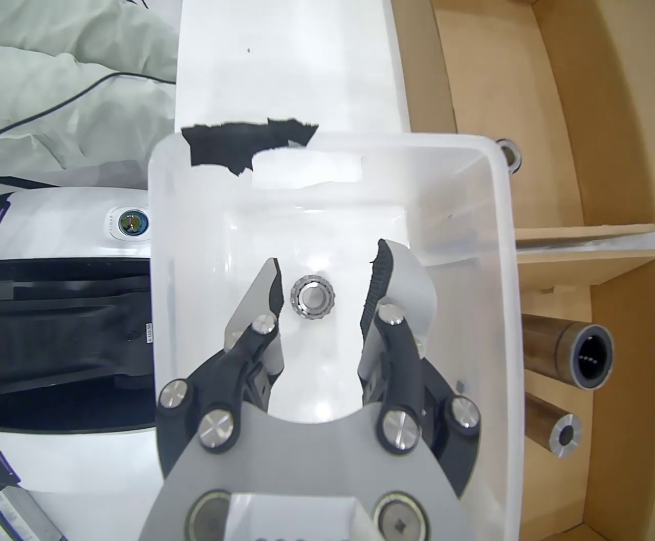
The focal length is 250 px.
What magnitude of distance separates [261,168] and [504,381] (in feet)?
0.631

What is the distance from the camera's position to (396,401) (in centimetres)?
6.2

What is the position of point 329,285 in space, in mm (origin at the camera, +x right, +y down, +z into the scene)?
(7, 23, 207)

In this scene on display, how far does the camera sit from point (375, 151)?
0.462 ft

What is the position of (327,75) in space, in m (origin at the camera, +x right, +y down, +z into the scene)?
(0.006, -0.181, 0.237)

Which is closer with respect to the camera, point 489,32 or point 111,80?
point 489,32

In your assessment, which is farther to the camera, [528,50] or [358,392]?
[528,50]

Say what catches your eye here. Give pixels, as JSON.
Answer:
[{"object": "small ribbed silver bearing ring", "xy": [312, 297]}]

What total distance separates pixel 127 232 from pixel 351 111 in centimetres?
41.4

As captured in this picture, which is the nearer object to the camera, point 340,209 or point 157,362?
point 157,362

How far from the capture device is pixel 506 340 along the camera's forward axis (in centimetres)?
13.3

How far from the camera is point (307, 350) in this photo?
0.700 ft

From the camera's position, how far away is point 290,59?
234 mm

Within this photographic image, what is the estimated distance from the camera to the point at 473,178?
15.2cm

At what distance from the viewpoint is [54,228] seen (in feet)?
1.320

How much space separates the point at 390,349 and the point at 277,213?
0.563ft

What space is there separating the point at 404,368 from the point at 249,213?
0.186m

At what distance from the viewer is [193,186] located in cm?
15.8
